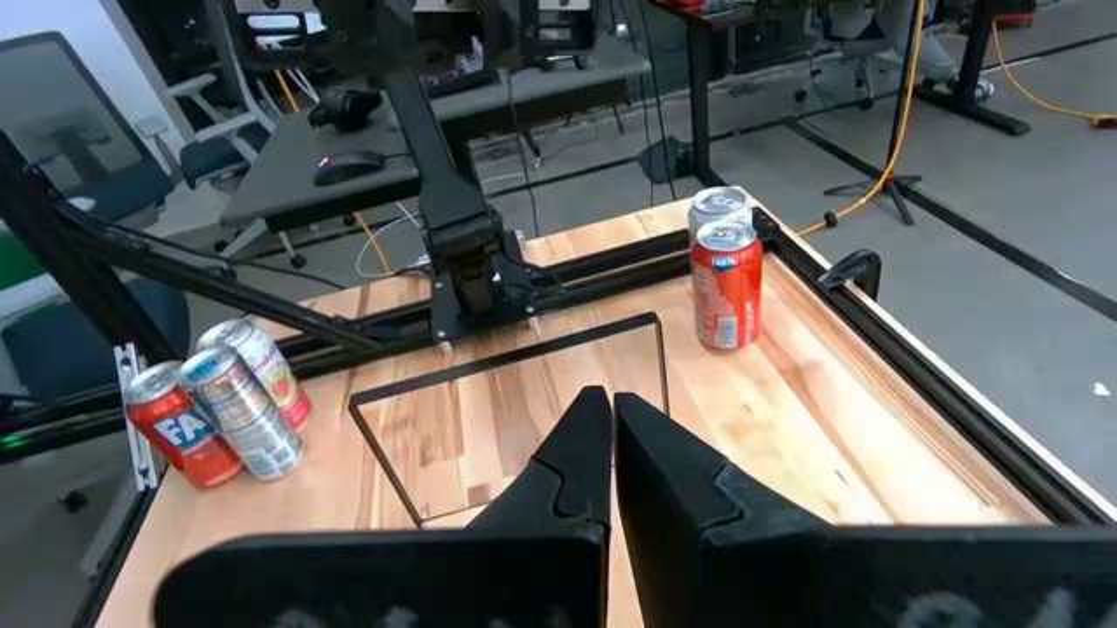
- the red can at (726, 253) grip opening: 62 mm
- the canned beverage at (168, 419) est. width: 54 mm
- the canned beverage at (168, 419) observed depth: 499 mm
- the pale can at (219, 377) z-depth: 484 mm
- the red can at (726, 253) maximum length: 127 mm
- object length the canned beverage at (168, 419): 127 mm
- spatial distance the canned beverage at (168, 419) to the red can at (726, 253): 523 mm
